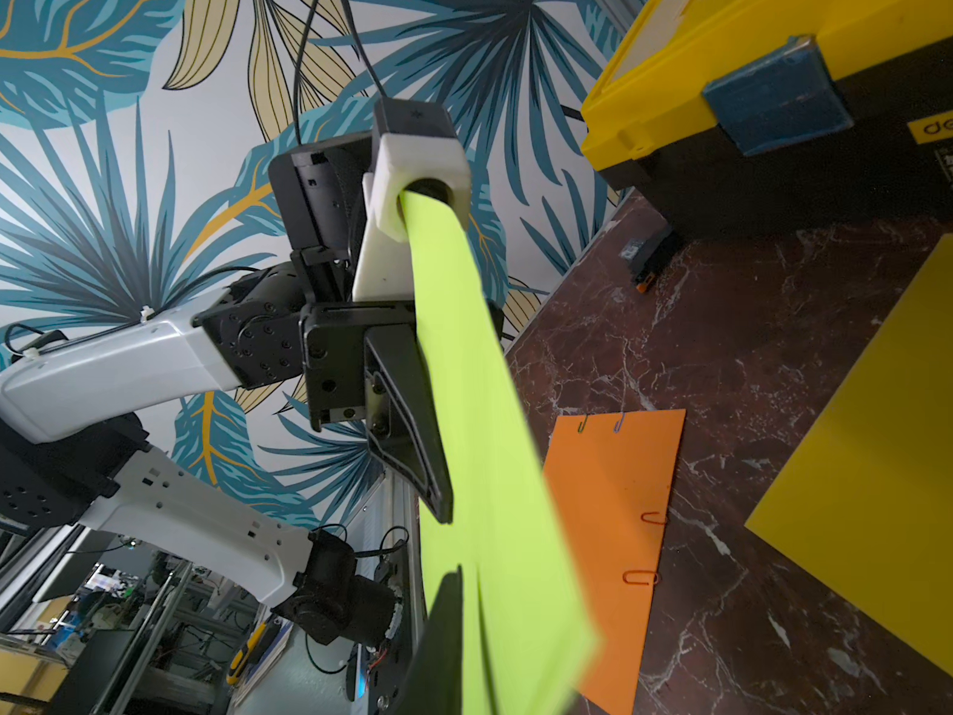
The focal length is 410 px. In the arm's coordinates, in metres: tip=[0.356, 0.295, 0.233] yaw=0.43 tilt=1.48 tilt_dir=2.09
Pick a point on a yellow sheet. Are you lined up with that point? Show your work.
Yellow sheet: pixel (939, 471)
Going straight down, the gripper lands at: (475, 591)
Gap right in the picture ~ 0.113 m
Gap up in the picture ~ 0.091 m
Picture right, in the arm's axes = (cos(yaw), sin(yaw)) = (cos(0.43), sin(0.43)) = (0.909, 0.417)
Picture up, in the arm's axes = (-sin(yaw), cos(yaw)) = (-0.417, 0.909)
Move = gap right * picture right + gap up * picture up = 0.113 * (0.909, 0.417) + 0.091 * (-0.417, 0.909) = (0.065, 0.130) m
New position = tip + move = (0.356, 0.295) + (0.065, 0.130) = (0.421, 0.425) m
Distance to move = sqrt(0.065**2 + 0.130**2) = 0.145 m
Lined up (within 0.02 m)? 0.145 >= 0.02, so no
